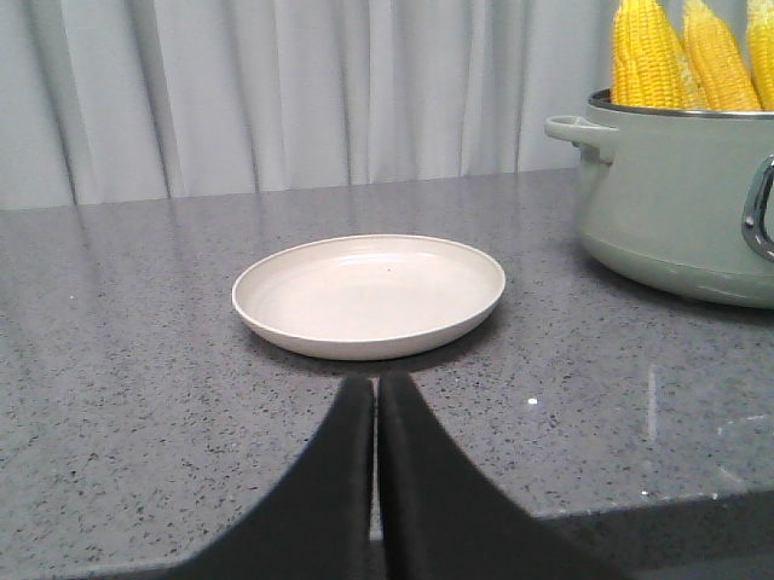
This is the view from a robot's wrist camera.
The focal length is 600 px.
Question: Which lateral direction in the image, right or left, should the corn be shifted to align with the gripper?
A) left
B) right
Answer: A

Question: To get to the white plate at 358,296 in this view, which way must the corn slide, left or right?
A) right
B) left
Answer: B

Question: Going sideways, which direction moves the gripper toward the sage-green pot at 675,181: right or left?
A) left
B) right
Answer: B

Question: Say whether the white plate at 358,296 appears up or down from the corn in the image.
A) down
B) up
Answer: A

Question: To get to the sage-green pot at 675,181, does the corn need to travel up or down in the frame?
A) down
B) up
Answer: A

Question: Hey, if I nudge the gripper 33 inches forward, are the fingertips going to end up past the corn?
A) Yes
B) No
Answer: A

